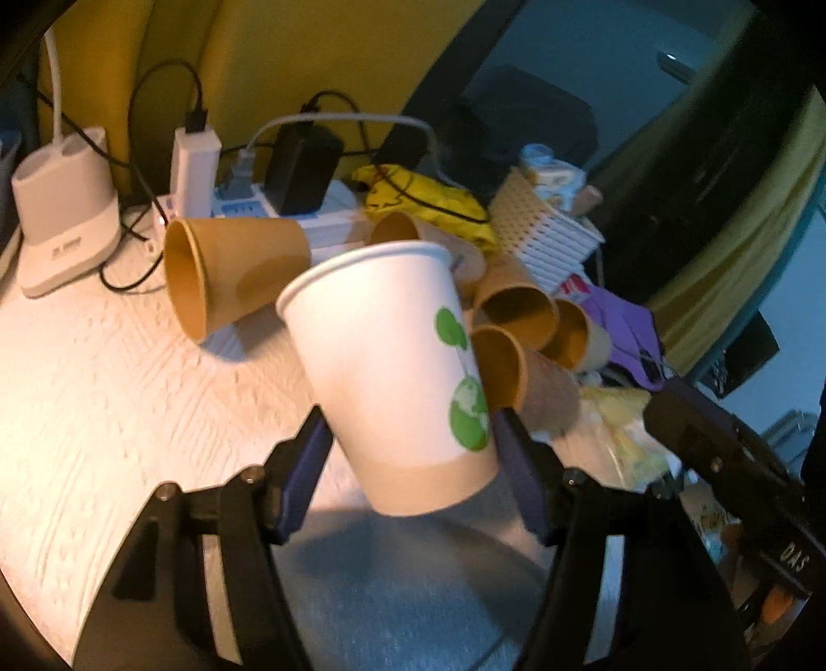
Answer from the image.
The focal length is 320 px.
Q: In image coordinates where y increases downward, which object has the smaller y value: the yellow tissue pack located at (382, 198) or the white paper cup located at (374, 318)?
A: The yellow tissue pack
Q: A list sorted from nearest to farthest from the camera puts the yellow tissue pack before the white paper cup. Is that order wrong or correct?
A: Wrong
